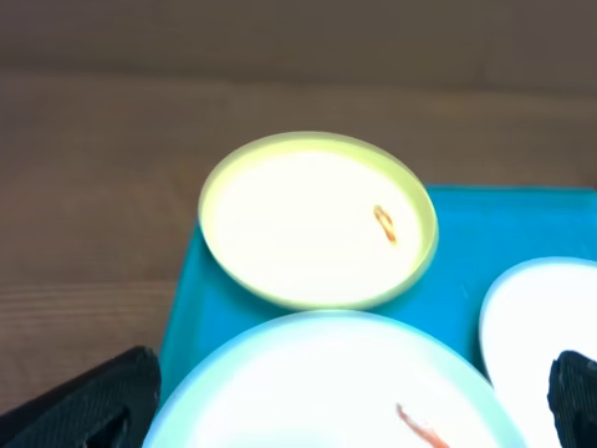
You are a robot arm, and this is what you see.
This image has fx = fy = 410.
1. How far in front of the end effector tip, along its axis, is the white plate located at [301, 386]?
95 mm
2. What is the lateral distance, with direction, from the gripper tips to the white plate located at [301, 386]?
left: 30 mm
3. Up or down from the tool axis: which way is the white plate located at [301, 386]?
down
